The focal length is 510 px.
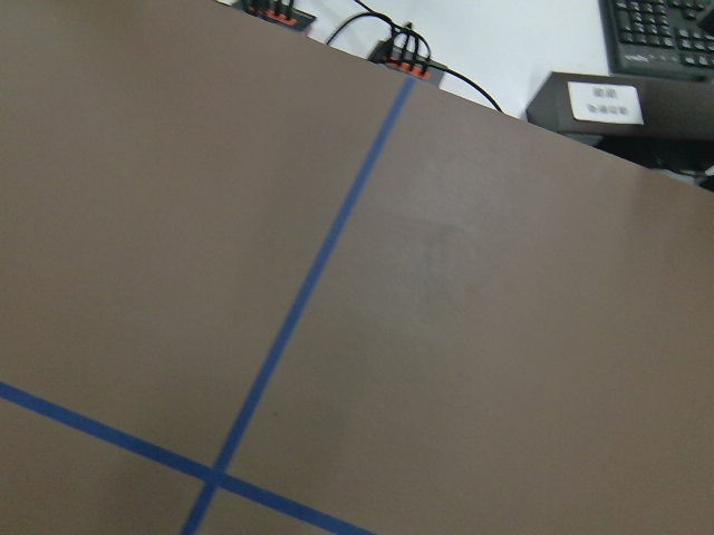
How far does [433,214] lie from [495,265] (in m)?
0.07

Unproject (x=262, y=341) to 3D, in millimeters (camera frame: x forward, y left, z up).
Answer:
(409, 75, -60)

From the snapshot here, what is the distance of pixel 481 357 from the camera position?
0.42m

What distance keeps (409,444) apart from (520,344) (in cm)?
12.4

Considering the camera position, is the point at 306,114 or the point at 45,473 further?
the point at 306,114

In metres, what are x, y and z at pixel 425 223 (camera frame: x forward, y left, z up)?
(0.457, -0.061, 0.038)

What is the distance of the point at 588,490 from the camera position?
39.7 cm

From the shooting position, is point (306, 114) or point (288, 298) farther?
point (306, 114)

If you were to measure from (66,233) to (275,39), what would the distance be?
265 millimetres

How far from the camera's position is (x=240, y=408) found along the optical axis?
0.39 m

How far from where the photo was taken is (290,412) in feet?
1.29

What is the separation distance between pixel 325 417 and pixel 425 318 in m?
0.11

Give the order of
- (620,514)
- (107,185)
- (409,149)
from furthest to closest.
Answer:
(409,149) > (107,185) > (620,514)

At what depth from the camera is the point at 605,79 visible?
57.7 cm

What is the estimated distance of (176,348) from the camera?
0.40 m

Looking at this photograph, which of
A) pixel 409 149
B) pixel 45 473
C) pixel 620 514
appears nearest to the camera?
pixel 45 473

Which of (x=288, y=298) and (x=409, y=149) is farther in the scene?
(x=409, y=149)

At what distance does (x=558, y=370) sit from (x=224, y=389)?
0.27 m

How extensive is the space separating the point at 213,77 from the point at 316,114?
103 mm

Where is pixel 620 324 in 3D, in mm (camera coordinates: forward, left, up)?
(444, -228, -51)

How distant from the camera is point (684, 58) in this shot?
2.197 ft

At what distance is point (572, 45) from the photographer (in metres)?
0.68

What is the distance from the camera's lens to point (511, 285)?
0.45 meters
